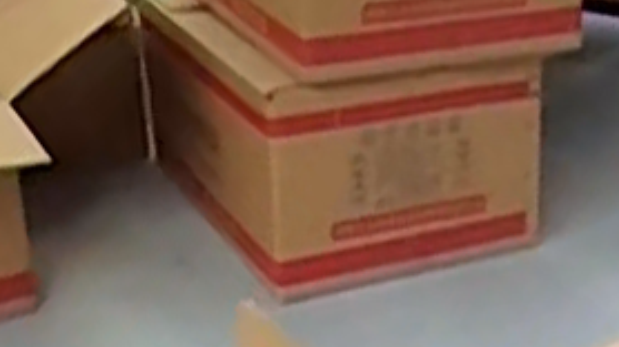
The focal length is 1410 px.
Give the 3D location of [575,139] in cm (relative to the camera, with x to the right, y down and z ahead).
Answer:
(40.7, -5.3, 213.3)

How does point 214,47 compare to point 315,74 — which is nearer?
point 315,74

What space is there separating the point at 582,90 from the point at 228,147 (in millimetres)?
692

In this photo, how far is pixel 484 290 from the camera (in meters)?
1.691

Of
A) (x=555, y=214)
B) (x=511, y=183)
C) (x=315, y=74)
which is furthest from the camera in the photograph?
(x=555, y=214)

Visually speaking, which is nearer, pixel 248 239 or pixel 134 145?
pixel 248 239

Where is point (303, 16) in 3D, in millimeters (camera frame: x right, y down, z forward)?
(-7, -183, 1648)

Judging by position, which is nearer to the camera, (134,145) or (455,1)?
(455,1)

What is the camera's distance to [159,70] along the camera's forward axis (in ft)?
6.179

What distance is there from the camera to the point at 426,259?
66.63 inches

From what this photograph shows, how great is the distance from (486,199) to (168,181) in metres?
0.420

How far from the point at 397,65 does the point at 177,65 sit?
36.5cm

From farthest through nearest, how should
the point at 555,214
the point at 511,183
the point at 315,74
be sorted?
the point at 555,214 → the point at 511,183 → the point at 315,74

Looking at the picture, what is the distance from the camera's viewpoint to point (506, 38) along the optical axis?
168.6 cm

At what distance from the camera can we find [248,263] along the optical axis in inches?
63.27

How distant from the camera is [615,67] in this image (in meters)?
2.134

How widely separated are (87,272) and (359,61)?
1.258 feet

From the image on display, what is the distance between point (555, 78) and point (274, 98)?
0.734 m

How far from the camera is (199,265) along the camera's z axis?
5.213ft

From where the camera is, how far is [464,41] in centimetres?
167.1

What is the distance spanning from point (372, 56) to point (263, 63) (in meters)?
0.172

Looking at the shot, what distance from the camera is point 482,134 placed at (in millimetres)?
1723

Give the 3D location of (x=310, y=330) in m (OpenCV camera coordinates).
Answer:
(0.002, 0.180, 1.627)
